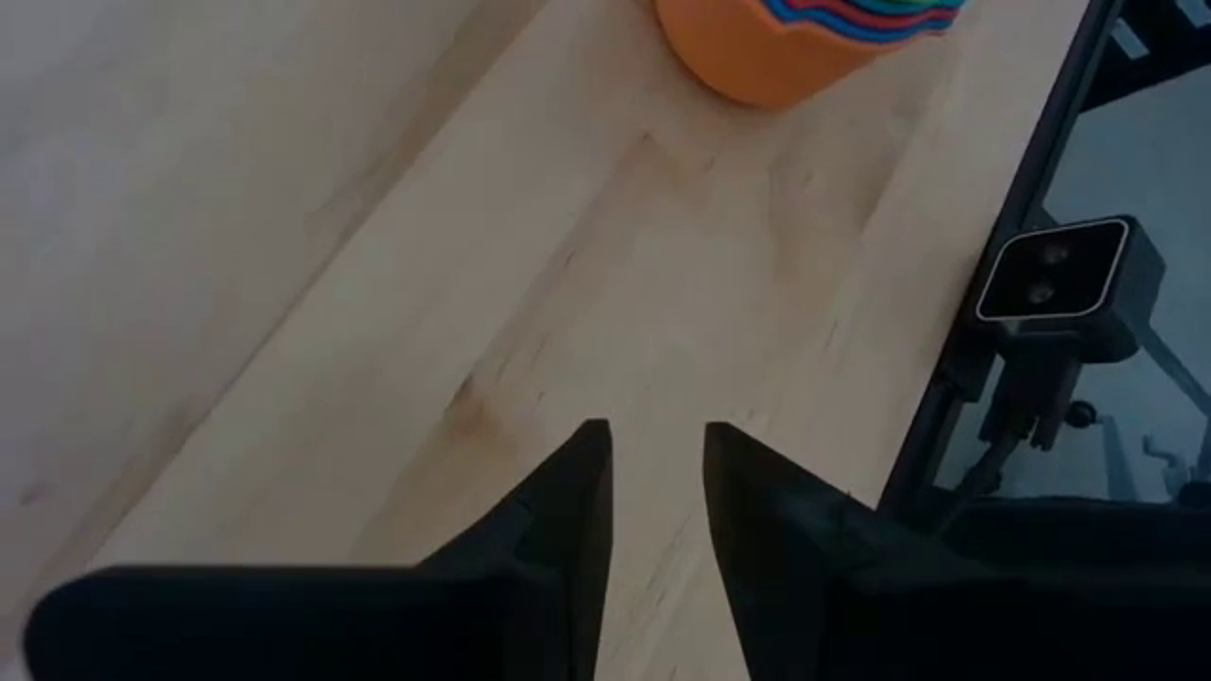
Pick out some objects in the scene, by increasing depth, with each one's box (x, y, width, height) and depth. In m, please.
orange cup: [655, 0, 248, 110]; 0.183 m
black camera: [976, 216, 190, 147]; 0.208 m

